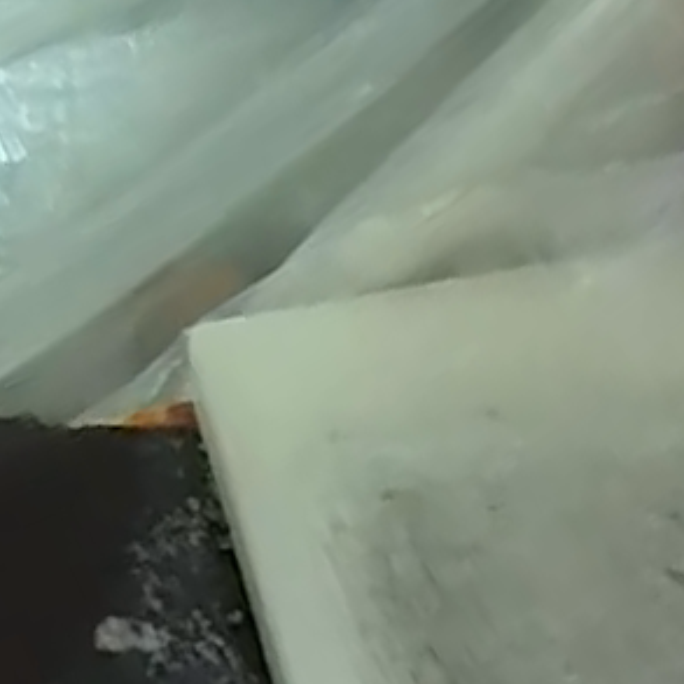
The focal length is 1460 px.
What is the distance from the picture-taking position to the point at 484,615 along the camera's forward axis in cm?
48.5

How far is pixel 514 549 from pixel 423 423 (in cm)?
5.8

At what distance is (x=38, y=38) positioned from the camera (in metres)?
0.721

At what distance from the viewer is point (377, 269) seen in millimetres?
585

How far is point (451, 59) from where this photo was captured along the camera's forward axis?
0.609m

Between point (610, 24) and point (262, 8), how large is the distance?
182 mm

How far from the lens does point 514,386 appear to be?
0.543 m

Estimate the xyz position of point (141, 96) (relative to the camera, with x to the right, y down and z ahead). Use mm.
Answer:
(-99, -121, 717)

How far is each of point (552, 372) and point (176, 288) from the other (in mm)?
227

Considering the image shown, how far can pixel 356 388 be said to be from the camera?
0.534 metres

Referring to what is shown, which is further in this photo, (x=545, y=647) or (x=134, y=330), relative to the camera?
(x=134, y=330)

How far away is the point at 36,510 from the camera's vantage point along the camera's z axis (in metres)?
0.514

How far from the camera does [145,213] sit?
2.204 feet

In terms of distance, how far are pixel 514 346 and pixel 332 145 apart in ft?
0.464

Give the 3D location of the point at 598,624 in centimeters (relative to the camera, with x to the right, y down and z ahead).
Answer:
(8.4, 9.3, 48.4)

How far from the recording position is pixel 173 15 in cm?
70.5

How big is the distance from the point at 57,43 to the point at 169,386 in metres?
0.206

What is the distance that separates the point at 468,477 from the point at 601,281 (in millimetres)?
104

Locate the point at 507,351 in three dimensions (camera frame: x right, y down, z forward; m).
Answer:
(0.063, 0.003, 0.553)

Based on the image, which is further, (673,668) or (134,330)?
(134,330)
